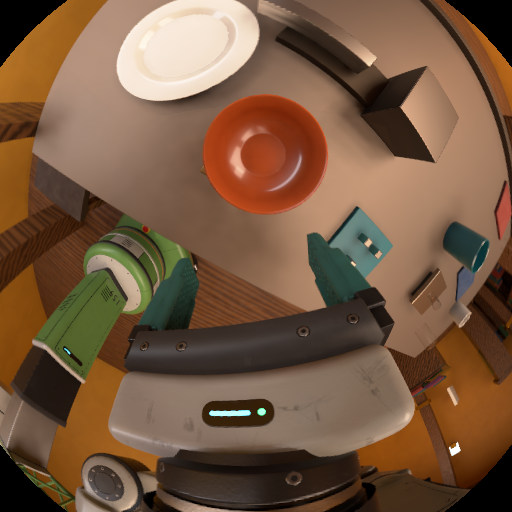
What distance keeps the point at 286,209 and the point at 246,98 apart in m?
0.106

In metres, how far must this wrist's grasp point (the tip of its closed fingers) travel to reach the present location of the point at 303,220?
0.185

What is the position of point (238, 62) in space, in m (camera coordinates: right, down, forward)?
(-0.024, -0.266, 0.166)

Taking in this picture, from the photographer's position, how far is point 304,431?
3.0 cm

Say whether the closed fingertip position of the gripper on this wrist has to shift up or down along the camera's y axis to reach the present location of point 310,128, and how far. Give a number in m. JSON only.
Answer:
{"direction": "up", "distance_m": 0.120}

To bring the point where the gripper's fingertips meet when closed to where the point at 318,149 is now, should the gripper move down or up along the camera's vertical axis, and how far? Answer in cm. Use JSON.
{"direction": "up", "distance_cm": 10.2}

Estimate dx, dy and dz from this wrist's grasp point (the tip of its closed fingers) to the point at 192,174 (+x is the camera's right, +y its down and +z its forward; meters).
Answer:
(-0.091, -0.127, 0.109)

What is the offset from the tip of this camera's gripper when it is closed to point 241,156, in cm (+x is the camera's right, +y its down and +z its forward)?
(-1.0, -10.8, 2.8)

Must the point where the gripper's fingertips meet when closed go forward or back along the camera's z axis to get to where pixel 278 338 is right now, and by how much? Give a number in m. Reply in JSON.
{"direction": "back", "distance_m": 0.096}

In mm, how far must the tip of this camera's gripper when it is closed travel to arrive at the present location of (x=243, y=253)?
180

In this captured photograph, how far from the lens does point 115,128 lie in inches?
8.14

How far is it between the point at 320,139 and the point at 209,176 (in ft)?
0.341

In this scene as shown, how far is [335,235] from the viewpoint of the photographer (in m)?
0.311

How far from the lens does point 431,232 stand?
0.323 m

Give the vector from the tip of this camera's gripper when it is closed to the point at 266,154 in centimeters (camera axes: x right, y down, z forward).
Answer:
(1.6, -11.0, 2.8)

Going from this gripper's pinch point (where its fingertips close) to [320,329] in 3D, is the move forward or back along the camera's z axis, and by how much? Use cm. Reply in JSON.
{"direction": "back", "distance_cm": 9.6}

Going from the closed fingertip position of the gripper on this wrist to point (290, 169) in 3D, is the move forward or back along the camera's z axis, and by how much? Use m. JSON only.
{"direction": "forward", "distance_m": 0.033}

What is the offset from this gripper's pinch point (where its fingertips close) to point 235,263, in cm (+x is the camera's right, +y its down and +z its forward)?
(-3.2, 1.0, 18.8)

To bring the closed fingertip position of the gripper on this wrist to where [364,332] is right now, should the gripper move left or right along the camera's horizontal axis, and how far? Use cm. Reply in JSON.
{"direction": "right", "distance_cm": 4.0}

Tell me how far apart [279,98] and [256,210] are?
0.104 m
